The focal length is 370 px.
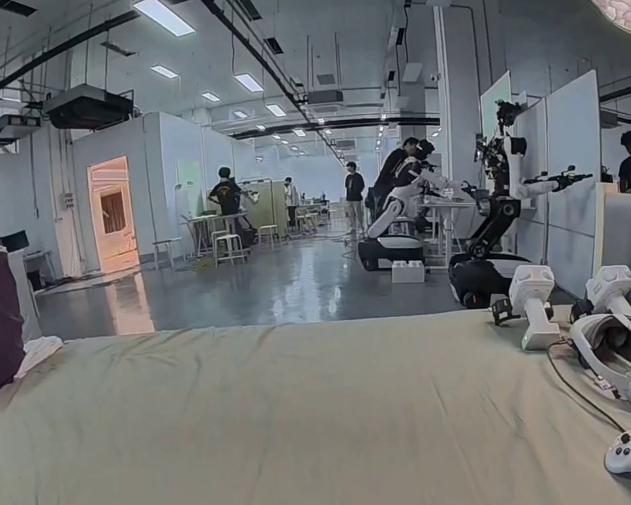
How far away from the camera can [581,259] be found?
2.35 m

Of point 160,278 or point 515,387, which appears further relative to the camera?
point 160,278

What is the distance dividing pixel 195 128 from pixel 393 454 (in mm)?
8156

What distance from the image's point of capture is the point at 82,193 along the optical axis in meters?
6.81

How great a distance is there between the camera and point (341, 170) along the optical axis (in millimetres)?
7087

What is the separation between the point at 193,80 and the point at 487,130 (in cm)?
572.6

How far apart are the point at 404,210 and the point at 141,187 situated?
201.49 inches

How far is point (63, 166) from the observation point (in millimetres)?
6535

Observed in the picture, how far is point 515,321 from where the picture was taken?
2.848 ft

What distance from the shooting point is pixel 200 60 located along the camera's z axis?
22.001ft

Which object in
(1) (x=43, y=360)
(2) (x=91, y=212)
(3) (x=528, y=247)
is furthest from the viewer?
(2) (x=91, y=212)

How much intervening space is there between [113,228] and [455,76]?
6.88 meters

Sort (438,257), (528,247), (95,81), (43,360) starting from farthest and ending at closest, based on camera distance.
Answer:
(95,81), (438,257), (528,247), (43,360)

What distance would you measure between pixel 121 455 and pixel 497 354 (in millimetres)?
730

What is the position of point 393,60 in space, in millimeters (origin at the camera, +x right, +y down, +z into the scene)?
(1399, -3940, 6950)

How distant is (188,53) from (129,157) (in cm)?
223.8

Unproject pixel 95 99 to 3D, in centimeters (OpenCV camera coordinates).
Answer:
(-383.4, -290.8, 571.3)

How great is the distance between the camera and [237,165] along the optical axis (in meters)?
7.40

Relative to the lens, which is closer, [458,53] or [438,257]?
[438,257]

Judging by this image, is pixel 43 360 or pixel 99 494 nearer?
pixel 99 494

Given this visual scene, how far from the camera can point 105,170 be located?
6.96 meters

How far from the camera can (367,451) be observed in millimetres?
435

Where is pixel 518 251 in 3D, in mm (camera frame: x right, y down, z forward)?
(2204, -110, 3731)
